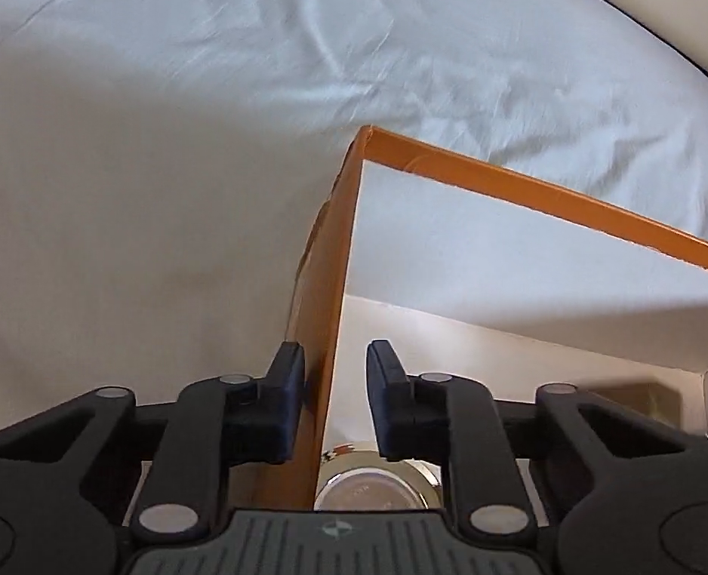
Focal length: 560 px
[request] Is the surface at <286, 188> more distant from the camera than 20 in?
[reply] No.
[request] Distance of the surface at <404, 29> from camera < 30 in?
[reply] Yes.
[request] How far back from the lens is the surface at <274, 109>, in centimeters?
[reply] I'd say 35.9 cm.
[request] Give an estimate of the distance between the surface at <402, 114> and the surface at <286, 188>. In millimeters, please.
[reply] Around 123 mm.
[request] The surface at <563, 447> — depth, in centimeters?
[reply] 8.4 cm, roughly.
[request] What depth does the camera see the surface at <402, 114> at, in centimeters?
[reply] 39.6 cm or so.
